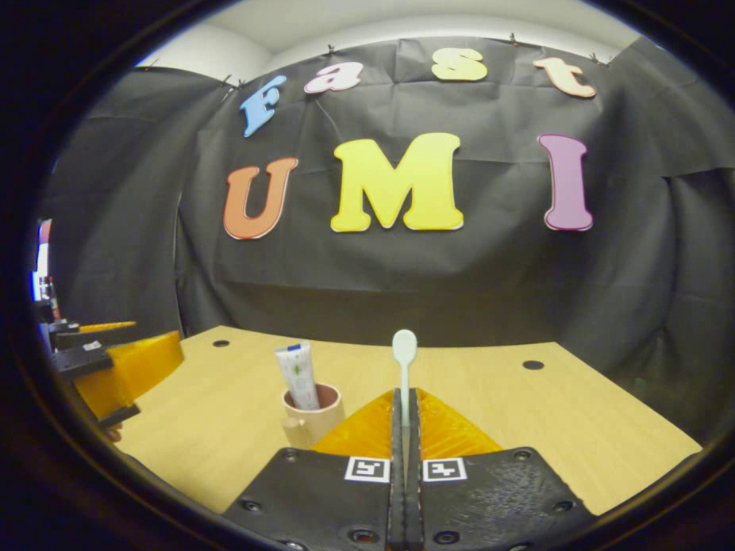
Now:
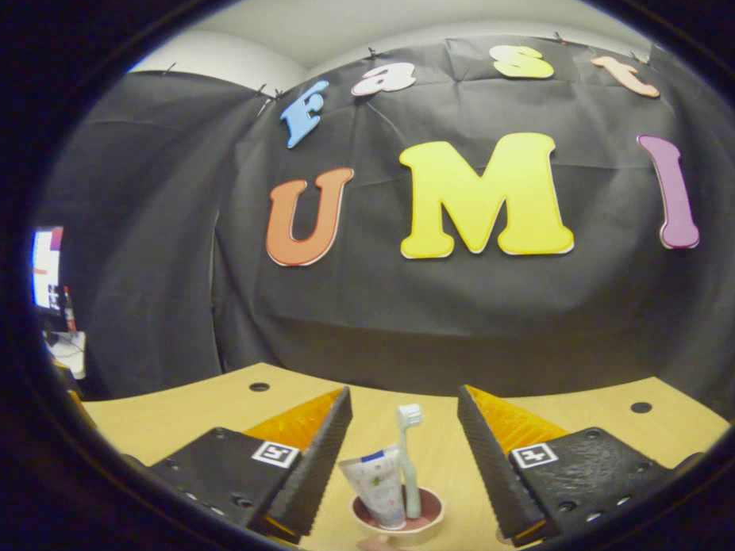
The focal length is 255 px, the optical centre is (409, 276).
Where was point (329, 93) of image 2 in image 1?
[285, 88]
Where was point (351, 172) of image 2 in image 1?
[296, 161]
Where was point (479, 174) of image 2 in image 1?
[394, 166]
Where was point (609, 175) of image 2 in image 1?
[505, 168]
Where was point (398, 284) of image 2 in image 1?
[328, 252]
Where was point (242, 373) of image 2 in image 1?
[206, 335]
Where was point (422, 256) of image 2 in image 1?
[346, 230]
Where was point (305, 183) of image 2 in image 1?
[257, 169]
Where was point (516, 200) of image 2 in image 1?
[420, 188]
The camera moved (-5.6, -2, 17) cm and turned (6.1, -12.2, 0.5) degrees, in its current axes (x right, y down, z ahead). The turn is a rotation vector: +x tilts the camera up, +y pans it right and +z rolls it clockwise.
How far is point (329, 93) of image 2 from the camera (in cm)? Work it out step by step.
Match in image 1: (285, 88)
Lens distortion: too large to triangulate
Depth by eye ≈ 71.9 cm
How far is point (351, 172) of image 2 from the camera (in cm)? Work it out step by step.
Match in image 1: (296, 161)
Lens distortion: too large to triangulate
Depth by eye ≈ 64.2 cm
